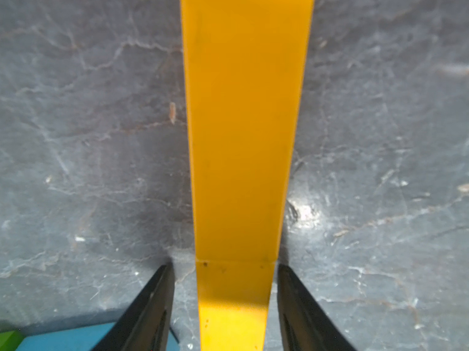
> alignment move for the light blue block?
75 millimeters left, 38 millimeters down
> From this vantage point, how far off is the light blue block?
107 millimeters
